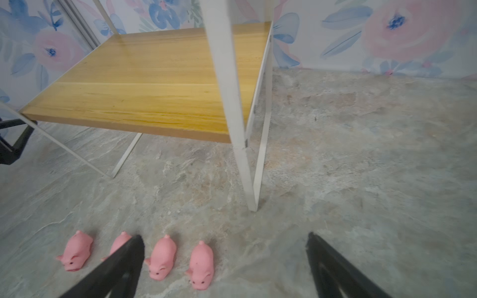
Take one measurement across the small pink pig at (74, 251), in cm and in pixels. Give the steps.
Actual size ≈ 3.5 cm
Edges: (66, 245), (86, 259)
Size in the image = √((86 − 66)² + (259 − 245)²) = 24 px
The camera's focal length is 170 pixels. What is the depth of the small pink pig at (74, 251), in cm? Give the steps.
Depth = focal length × actual size ÷ size in the image = 170 × 3.5 ÷ 24 = 24.8 cm
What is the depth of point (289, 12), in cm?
38.4
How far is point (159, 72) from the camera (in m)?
0.205
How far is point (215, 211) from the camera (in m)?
0.267
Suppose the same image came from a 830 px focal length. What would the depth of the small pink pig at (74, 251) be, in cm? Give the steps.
Depth = focal length × actual size ÷ size in the image = 830 × 3.5 ÷ 24 = 121.0 cm
